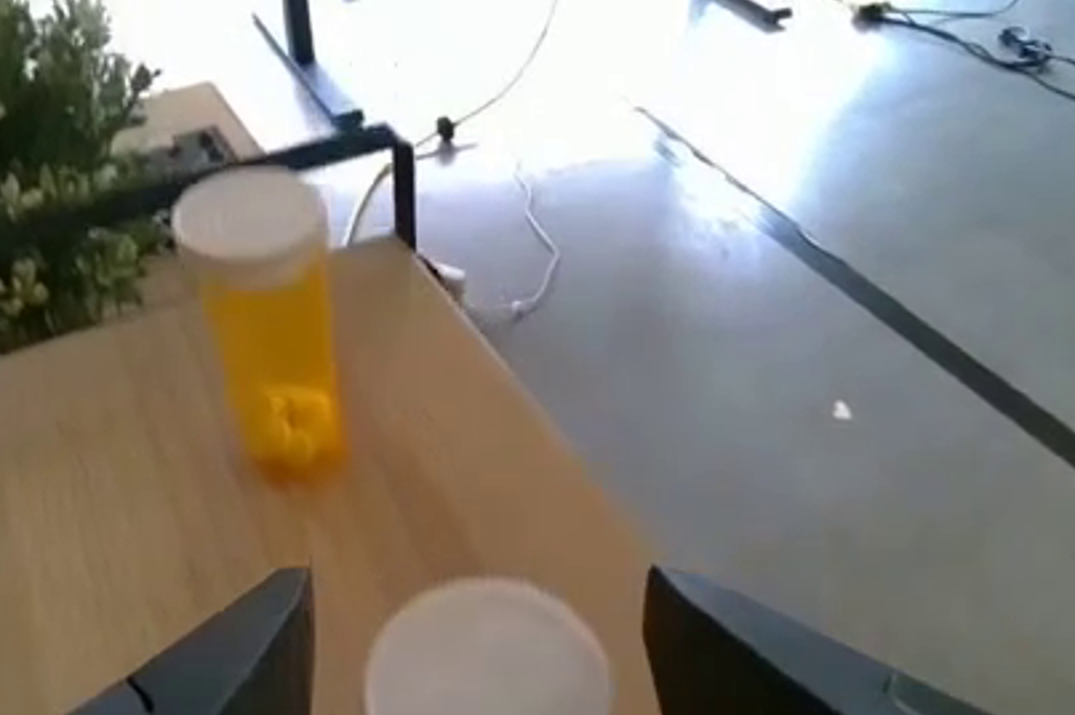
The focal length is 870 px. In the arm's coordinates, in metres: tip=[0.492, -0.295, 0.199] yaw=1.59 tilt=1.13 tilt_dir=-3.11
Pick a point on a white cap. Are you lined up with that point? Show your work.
White cap: at (486, 673)
Spot straight below the gripper: (497, 599)
Gap right in the picture ~ -0.003 m
Gap up in the picture ~ -0.015 m
Picture right, in the arm's axes = (cos(yaw), sin(yaw)) = (cos(1.59), sin(1.59)) = (-0.019, 1.000)
Picture up, in the arm's axes = (-sin(yaw), cos(yaw)) = (-1.000, -0.019)
Move = gap right * picture right + gap up * picture up = -0.003 * (-0.019, 1.000) + (-0.015) * (-1.000, -0.019) = (0.015, -0.003) m
Target = tip + move = (0.492, -0.295) + (0.015, -0.003) = (0.507, -0.298) m
Distance to move = sqrt(0.015**2 + (-0.003)**2) = 0.015 m
Lined up (within 0.02 m)? 0.015 < 0.02, so yes
